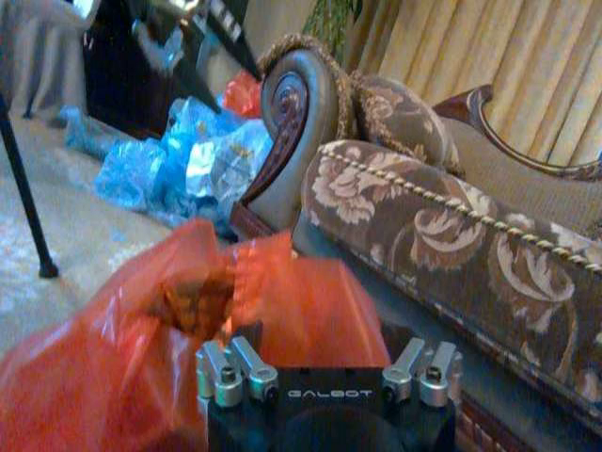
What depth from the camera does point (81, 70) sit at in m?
1.487

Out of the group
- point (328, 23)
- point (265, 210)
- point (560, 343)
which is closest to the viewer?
point (560, 343)

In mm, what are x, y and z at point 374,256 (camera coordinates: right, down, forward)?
(165, 42, 711)

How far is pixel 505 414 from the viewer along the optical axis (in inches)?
24.53

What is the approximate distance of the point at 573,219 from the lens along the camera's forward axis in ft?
3.827

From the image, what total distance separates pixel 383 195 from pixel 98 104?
1990 mm

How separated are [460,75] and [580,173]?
1012mm

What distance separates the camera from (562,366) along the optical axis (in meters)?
0.502

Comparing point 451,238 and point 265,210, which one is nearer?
point 451,238

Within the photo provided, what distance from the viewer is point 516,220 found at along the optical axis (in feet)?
1.930

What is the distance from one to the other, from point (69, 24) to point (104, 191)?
0.783 m

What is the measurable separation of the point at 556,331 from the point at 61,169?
143.6 centimetres

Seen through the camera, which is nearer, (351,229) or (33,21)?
(351,229)

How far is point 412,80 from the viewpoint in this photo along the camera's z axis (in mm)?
2262

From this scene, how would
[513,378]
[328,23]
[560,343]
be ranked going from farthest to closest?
[328,23] > [513,378] > [560,343]

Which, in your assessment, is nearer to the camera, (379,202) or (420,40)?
(379,202)

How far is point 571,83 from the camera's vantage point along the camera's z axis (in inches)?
67.78

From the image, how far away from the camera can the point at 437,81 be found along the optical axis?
215.7 cm

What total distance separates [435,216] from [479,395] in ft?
0.993

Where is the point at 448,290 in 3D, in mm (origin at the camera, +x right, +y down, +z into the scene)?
(290, 88, 613)

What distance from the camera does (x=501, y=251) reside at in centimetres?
57.8

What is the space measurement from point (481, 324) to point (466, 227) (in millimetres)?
145

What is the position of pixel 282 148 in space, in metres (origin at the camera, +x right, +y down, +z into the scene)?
(-0.068, -0.202, 0.987)
